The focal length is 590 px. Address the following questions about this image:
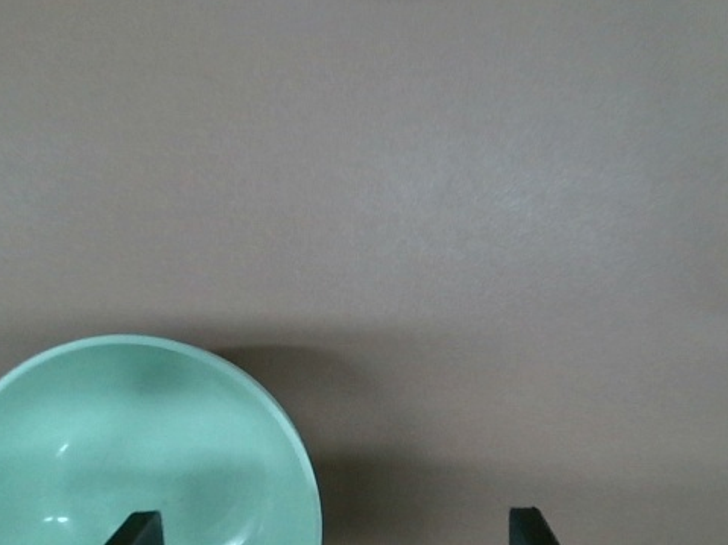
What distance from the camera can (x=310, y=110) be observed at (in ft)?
0.834

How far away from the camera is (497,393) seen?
9.88 inches

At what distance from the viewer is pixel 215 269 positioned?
0.834 feet

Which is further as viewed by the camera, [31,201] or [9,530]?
[31,201]

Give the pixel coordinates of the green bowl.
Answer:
(128, 503)

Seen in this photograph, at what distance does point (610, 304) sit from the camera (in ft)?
0.822

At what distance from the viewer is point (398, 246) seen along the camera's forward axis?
253 millimetres

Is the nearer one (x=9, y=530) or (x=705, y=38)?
(x=9, y=530)

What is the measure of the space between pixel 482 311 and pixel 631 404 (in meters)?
0.077

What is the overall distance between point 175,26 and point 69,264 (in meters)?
0.112

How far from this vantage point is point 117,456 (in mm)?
249

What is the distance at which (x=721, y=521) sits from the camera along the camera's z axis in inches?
9.78

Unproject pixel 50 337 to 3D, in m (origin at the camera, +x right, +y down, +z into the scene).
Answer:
(-0.136, 0.029, 0.256)

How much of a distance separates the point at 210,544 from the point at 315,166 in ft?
0.554

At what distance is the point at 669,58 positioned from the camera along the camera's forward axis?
0.826ft

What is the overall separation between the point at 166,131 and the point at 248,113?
0.036 metres

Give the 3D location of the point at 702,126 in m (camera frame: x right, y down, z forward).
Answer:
(0.146, -0.063, 0.251)
